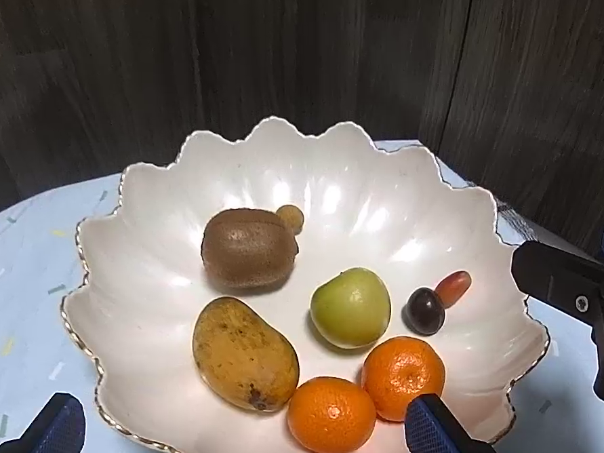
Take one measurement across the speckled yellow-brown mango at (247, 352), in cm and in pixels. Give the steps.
True size ~ 4.8 cm
Opposite edges: (214, 393), (270, 326)
Size in pixels = sqrt((270 - 214)**2 + (393 - 326)**2) = 87 px
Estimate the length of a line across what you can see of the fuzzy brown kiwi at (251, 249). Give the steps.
True size ~ 6.3 cm
Opposite edges: (200, 253), (298, 247)
Size in pixels = sqrt((298 - 200)**2 + (253 - 247)**2) = 98 px
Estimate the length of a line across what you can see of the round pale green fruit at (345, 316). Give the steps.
True size ~ 4.9 cm
Opposite edges: (316, 335), (387, 290)
Size in pixels = sqrt((387 - 316)**2 + (335 - 290)**2) = 84 px
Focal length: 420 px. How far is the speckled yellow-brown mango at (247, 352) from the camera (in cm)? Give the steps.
Distance from the camera = focal length * true size / size in pixels = 420 * 4.8 / 87 = 23.2 cm
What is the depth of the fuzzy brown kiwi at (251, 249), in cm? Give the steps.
Distance from the camera = focal length * true size / size in pixels = 420 * 6.3 / 98 = 27.0 cm
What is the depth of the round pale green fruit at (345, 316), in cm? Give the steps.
Distance from the camera = focal length * true size / size in pixels = 420 * 4.9 / 84 = 24.5 cm
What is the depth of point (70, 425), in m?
0.096
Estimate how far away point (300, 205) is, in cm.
32.7
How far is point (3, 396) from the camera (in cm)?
23.7
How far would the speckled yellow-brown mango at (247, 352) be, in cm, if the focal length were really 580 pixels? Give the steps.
Distance from the camera = focal length * true size / size in pixels = 580 * 4.8 / 87 = 32.0 cm
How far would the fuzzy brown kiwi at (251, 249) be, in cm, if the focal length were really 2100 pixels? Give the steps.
Distance from the camera = focal length * true size / size in pixels = 2100 * 6.3 / 98 = 135.0 cm
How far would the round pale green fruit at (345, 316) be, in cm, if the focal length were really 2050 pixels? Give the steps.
Distance from the camera = focal length * true size / size in pixels = 2050 * 4.9 / 84 = 119.6 cm
